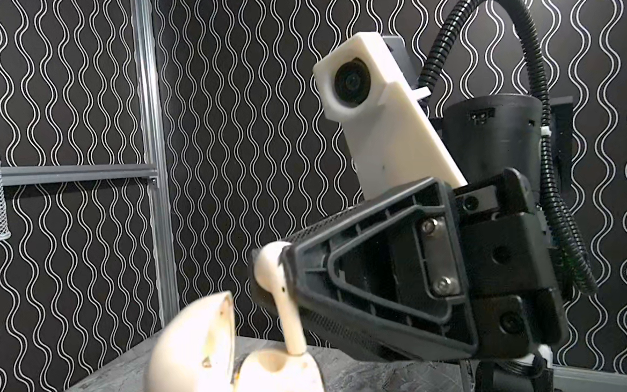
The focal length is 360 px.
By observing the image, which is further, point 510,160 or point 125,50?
point 125,50

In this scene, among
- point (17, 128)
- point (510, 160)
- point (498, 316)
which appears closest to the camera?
point (498, 316)

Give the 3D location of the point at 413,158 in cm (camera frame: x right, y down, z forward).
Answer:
(4.7, -1.7, 17.9)

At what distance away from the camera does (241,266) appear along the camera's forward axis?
90.0 cm

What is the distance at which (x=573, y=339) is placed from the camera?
68.9 cm

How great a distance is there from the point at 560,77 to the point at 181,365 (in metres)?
0.77

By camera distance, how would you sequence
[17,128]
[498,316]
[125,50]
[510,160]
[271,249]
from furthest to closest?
[125,50], [17,128], [510,160], [498,316], [271,249]

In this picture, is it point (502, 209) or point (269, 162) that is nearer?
point (502, 209)

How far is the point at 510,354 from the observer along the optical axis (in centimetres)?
13.4

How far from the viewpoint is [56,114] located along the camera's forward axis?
0.70 m

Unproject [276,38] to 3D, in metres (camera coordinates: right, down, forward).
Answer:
(-0.087, -0.321, 0.808)

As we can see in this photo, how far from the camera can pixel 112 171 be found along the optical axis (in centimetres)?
80.1

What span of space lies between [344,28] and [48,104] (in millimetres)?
613

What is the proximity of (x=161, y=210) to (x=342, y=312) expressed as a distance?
36.86 inches

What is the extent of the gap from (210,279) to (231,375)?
2.975 ft

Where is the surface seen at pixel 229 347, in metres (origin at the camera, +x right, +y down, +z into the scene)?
(-0.021, 0.035, 0.085)

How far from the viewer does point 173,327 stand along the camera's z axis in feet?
0.25

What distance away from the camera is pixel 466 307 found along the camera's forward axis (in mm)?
138

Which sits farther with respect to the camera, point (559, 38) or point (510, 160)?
point (559, 38)

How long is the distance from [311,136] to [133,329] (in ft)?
2.06

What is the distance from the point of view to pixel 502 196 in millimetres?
152

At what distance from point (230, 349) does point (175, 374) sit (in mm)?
21

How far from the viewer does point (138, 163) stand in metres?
0.91
